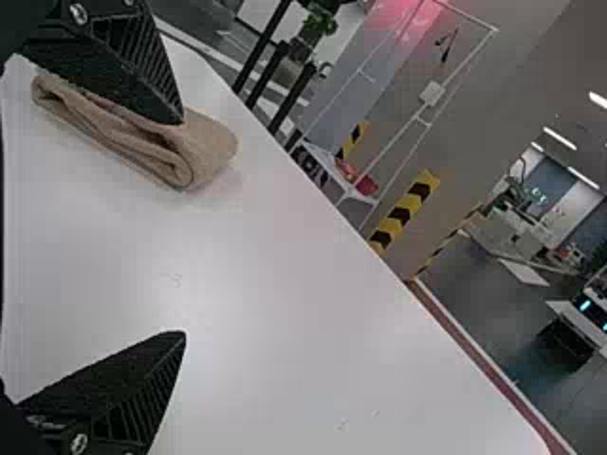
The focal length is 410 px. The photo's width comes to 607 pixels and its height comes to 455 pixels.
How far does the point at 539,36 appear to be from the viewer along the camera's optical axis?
1.978 m

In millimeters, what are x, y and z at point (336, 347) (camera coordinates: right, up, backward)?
(34, -121, -413)

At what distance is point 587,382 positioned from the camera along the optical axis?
3627 millimetres

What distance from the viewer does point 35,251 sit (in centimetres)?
30.4

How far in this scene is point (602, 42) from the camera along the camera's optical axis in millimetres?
2280

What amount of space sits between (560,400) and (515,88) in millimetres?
2318

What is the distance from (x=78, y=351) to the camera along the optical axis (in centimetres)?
26.1

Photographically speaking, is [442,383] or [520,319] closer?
[442,383]

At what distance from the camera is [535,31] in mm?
1996

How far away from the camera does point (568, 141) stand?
23.408ft

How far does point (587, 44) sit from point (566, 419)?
2.451m

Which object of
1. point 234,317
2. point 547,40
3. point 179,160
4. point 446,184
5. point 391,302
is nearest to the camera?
point 234,317

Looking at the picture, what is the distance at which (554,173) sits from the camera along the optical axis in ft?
25.283

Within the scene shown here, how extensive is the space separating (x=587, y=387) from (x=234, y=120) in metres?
4.174

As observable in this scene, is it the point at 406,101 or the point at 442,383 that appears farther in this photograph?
the point at 406,101

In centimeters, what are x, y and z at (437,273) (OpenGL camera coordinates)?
(124.1, -43.2, -371.3)

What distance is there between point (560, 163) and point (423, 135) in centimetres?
702.6

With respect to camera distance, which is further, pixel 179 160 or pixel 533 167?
pixel 533 167

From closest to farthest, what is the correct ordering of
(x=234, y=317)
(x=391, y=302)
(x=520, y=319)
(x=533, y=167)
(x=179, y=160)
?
(x=234, y=317) < (x=179, y=160) < (x=391, y=302) < (x=520, y=319) < (x=533, y=167)

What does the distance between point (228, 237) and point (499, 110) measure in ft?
7.304

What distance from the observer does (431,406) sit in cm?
42.1

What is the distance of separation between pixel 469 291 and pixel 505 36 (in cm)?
246.5

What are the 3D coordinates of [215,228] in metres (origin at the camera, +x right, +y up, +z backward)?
(-0.096, -0.001, -0.469)
